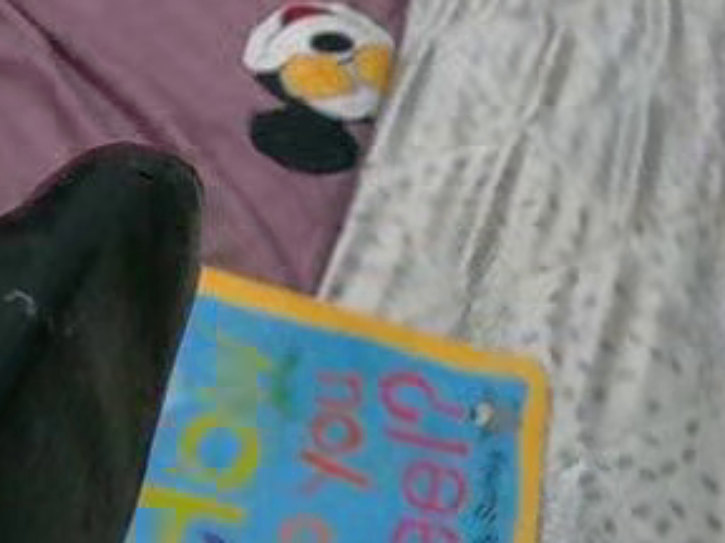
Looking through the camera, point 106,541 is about 8.7 centimeters away.
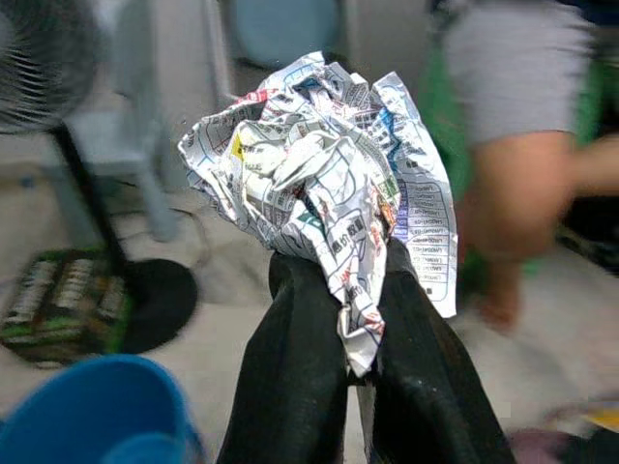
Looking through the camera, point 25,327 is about 79.8 centimeters away.
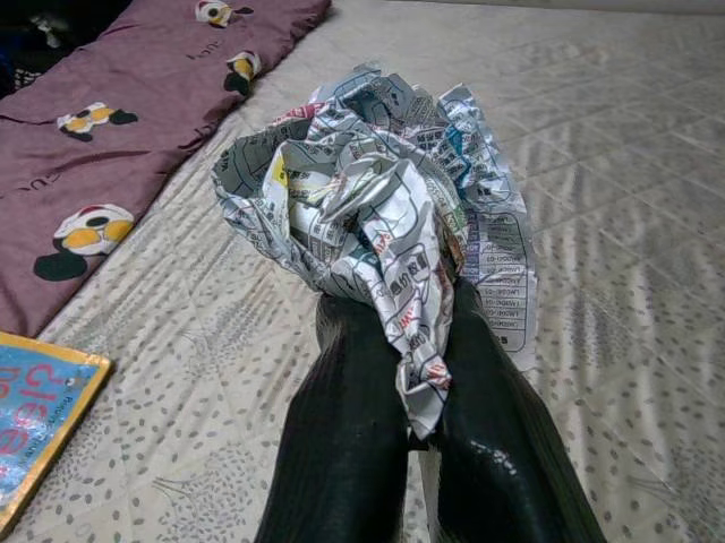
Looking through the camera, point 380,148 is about 9.2 centimeters away.
